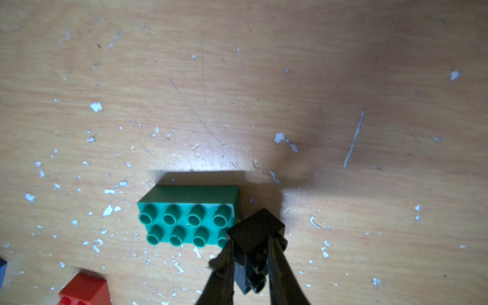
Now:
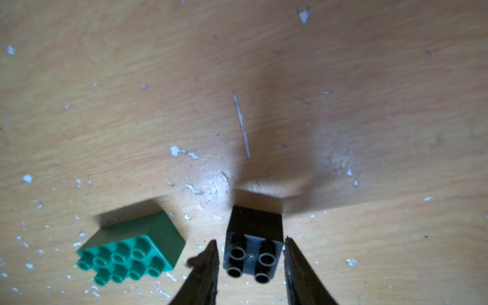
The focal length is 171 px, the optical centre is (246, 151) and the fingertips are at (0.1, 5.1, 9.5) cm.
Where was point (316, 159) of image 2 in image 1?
[398, 188]
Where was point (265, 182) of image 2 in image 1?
[344, 193]
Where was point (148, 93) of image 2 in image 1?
[287, 78]
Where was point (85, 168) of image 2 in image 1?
[173, 121]
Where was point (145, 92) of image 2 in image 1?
[284, 77]
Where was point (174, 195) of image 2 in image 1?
[251, 176]
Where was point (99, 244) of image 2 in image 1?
[163, 201]
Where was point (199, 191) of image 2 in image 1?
[279, 181]
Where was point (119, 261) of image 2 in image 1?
[191, 223]
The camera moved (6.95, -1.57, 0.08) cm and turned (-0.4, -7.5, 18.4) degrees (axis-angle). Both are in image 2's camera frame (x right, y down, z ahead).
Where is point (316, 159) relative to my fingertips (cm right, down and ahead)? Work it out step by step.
Match in image 1: (398, 188)
Lens distortion: small
Without the rotation = (398, 188) rotated by (0.4, 7.5, -18.4) degrees = (448, 131)
Disparity in x = 448 - 316 = 132 px
Pixels from centre = 448 - 246 = 202 px
Depth = (focal length × move right - pixels from centre × move ahead) / disparity = (171 × 6.95 - 202 × 0.08) / 132 = (1188.45 - 16.16) / 132 = 1172.29 / 132 = 8.9 cm
Right of the camera = (x - centre x) × depth / focal length = (316 - 246) × 8.9 / 171 = 3.6 cm
Down from the camera = (y - centre y) × depth / focal length = (159 - 151) × 8.9 / 171 = 0.4 cm
Offset = (right, down, depth) - fingertips = (3.6, 0.4, 8.9) - (0.1, 5.1, 9.5) = (3.5, -4.7, -0.6) cm
Between the fingers? no
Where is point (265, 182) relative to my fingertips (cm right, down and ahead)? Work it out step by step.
Match in image 1: (344, 193)
Lens distortion: small
Without the rotation = (344, 193) rotated by (0.4, 7.5, -18.4) degrees = (385, 156)
Disparity in x = 385 - 265 = 120 px
Pixels from centre = 385 - 246 = 139 px
Depth = (focal length × move right - pixels from centre × move ahead) / disparity = (171 × 6.95 - 139 × 0.08) / 120 = (1188.45 - 11.12) / 120 = 1177.33 / 120 = 9.8 cm
Right of the camera = (x - centre x) × depth / focal length = (265 - 246) × 9.8 / 171 = 1.1 cm
Down from the camera = (y - centre y) × depth / focal length = (182 - 151) × 9.8 / 171 = 1.8 cm
Offset = (right, down, depth) - fingertips = (1.1, 1.8, 9.8) - (0.1, 5.1, 9.5) = (1.0, -3.3, 0.3) cm
Between the fingers? no
